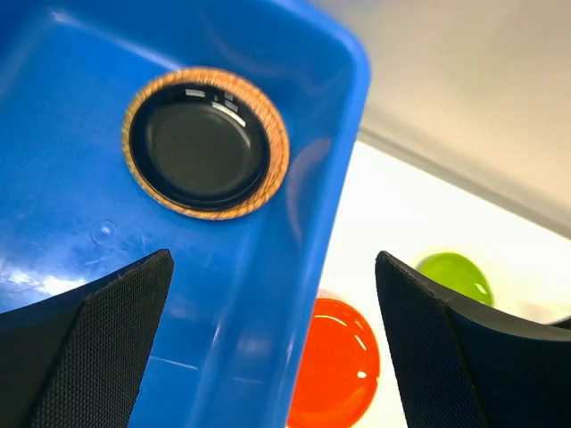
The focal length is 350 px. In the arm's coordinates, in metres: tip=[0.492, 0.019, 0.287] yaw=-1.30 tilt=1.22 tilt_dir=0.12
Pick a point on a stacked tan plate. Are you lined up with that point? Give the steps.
Stacked tan plate: at (278, 147)
Where the gripper would land, going straight down: (189, 299)
Error right in the image: about 0.082 m
Error up in the image: about 0.177 m
Image right, in the arm's axes = (cos(yaw), sin(yaw)) = (cos(-1.30), sin(-1.30)) = (0.267, -0.964)
Image up, in the arm's axes = (-sin(yaw), cos(yaw)) = (0.964, 0.267)
Move = error right * image right + error up * image up = 0.082 * (0.267, -0.964) + 0.177 * (0.964, 0.267) = (0.193, -0.032) m
New position = tip + move = (0.492, 0.019) + (0.193, -0.032) = (0.685, -0.013) m
Distance to move = sqrt(0.193^2 + (-0.032)^2) = 0.196 m
Lined up (within 0.02 m)? 0.196 >= 0.02, so no
